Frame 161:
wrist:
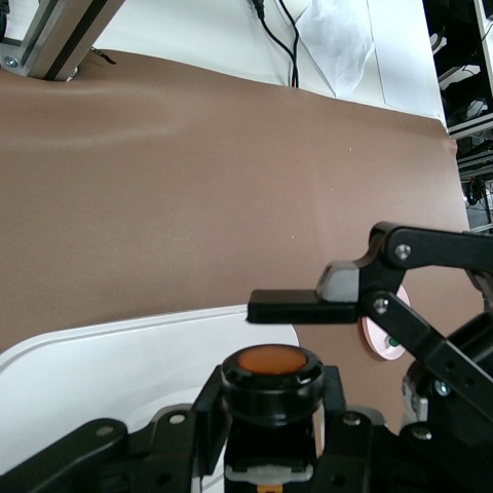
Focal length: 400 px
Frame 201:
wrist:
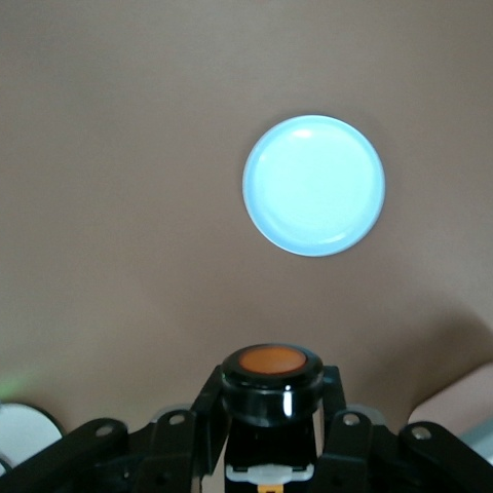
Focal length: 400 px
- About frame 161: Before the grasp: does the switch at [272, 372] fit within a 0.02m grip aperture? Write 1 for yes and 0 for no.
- 0
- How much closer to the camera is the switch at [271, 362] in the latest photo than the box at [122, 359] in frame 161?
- 0.201m
